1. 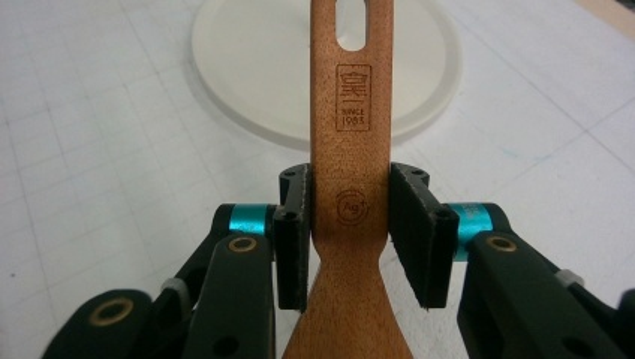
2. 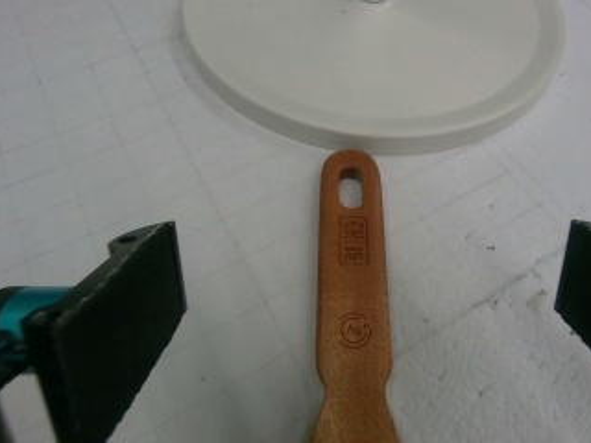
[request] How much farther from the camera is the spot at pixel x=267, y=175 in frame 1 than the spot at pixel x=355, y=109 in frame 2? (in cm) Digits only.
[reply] 3
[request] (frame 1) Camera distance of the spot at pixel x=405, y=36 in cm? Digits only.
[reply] 25
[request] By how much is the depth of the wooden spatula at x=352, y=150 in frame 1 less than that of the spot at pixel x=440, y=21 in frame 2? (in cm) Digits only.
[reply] 11
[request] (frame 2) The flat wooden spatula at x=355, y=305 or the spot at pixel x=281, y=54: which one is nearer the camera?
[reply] flat wooden spatula at x=355, y=305
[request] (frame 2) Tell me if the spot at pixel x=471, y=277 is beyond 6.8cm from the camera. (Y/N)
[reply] Y.
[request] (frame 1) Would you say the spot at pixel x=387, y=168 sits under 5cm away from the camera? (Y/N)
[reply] N.
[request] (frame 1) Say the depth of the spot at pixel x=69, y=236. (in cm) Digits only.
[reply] 17
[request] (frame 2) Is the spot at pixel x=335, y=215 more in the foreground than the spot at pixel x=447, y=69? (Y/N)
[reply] Y.
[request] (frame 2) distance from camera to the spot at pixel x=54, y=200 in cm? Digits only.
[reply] 17
